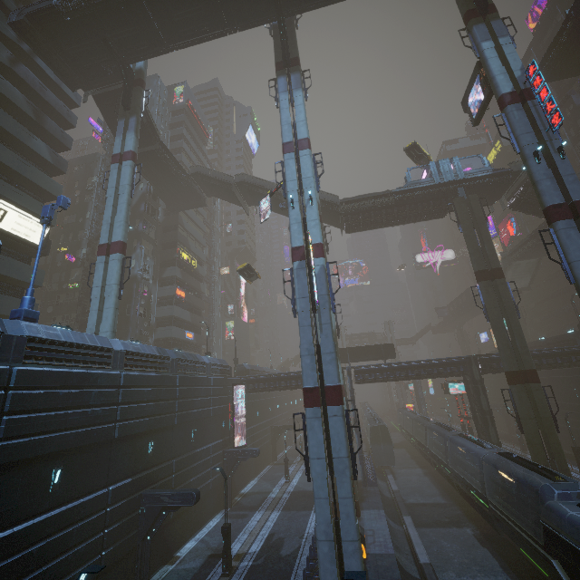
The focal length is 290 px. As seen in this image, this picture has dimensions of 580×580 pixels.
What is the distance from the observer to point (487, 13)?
22.2 meters

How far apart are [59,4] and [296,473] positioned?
52.6 metres

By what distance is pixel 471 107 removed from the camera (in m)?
24.5

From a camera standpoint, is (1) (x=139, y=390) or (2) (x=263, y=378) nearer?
(1) (x=139, y=390)

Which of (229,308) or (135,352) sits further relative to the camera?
(229,308)

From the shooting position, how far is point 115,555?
1531 cm

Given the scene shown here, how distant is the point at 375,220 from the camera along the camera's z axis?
34.0 metres

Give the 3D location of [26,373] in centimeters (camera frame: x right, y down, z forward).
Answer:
(-1117, 356, 1230)

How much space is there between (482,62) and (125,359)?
33004mm

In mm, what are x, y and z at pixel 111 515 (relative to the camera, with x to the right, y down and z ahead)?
(-9489, 11940, 15375)

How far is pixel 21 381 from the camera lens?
39.6 feet

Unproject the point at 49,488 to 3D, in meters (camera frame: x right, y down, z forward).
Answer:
(-10.59, 8.72, 12.77)

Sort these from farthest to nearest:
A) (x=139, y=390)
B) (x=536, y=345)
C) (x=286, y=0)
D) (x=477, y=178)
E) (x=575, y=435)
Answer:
(x=536, y=345) → (x=575, y=435) → (x=477, y=178) → (x=286, y=0) → (x=139, y=390)

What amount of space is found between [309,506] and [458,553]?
470 inches

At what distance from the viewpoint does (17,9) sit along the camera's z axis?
2445cm

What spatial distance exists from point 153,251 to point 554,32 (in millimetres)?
68128

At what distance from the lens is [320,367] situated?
17.3m

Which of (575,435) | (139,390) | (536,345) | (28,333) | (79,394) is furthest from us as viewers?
(536,345)

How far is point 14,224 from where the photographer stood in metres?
23.1

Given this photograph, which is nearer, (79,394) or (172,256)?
(79,394)

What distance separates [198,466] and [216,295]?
4156 cm

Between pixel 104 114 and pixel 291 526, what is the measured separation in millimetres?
44310

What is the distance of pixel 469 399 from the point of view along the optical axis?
1284 inches
